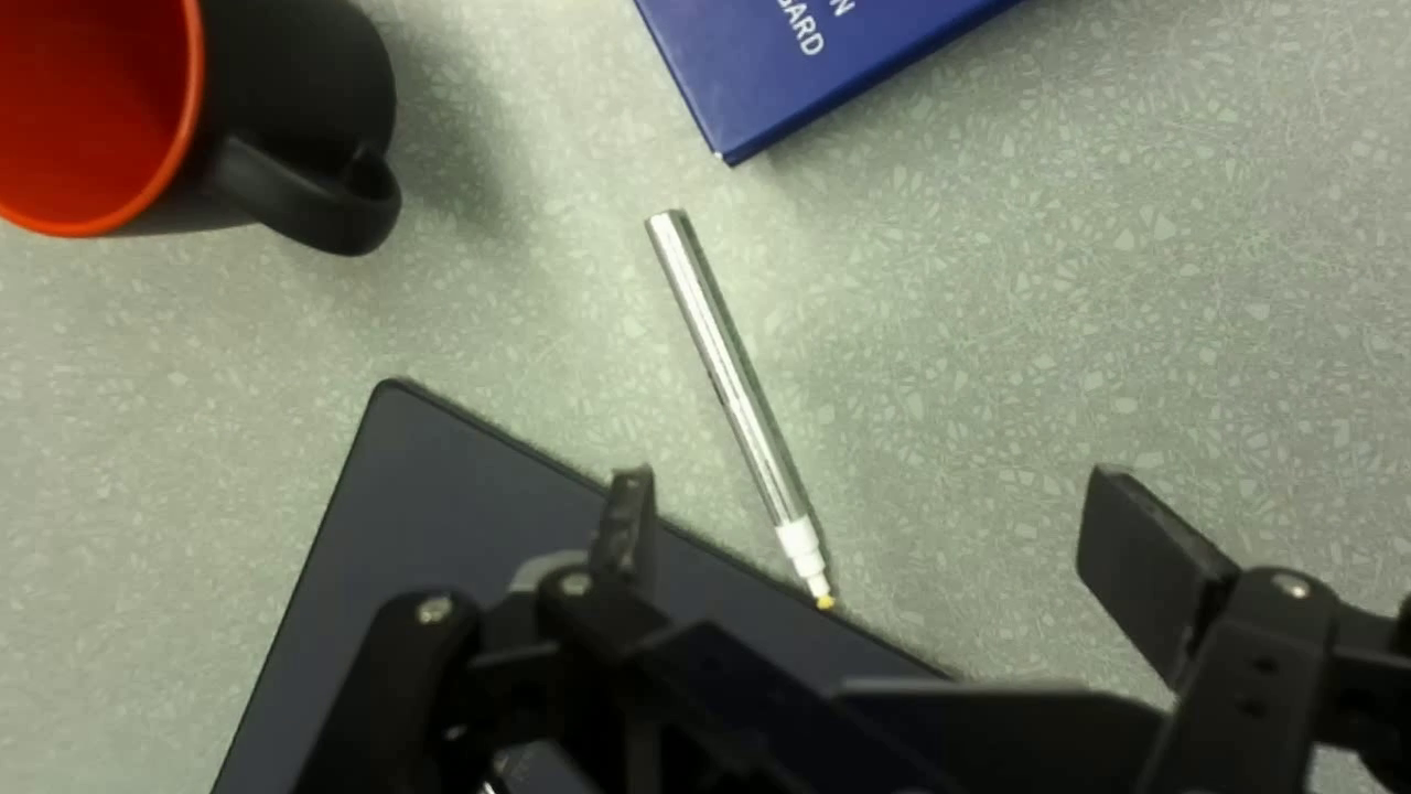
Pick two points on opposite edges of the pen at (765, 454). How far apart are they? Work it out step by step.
Physical span ≈ 12.9 cm
Opposite edges: (662, 213), (831, 607)
Apparent span = sqrt((831 - 662)^2 + (607 - 213)^2) = 429 px
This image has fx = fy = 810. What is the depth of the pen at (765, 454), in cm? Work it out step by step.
Depth = focal length * physical span / apparent span = 810 * 12.9 / 429 = 24.4 cm
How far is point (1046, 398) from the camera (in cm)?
22.5
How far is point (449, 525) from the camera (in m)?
0.273
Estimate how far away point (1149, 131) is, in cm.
20.7
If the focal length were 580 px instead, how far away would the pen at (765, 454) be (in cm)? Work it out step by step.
Depth = focal length * physical span / apparent span = 580 * 12.9 / 429 = 17.4 cm
